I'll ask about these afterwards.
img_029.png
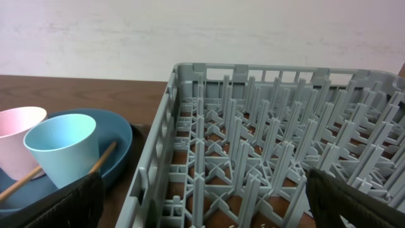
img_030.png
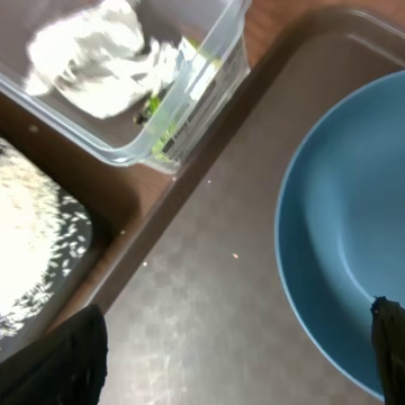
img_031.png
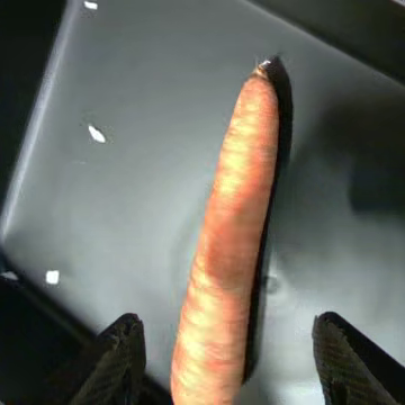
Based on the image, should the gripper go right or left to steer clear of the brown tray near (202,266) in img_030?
Right.

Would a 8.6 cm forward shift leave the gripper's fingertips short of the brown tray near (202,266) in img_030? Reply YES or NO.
YES.

